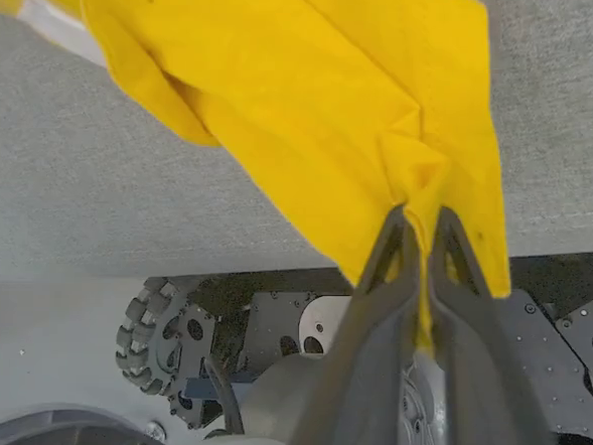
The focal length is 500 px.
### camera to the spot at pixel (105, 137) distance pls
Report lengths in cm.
The camera is 22.4 cm from the spot at pixel (105, 137).

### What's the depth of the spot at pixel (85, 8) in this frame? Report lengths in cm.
About 15.7 cm from the camera.

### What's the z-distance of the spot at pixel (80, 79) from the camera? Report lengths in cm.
Roughly 21.4 cm from the viewpoint.

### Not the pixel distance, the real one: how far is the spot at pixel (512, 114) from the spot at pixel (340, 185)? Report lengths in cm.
5.3 cm or so.

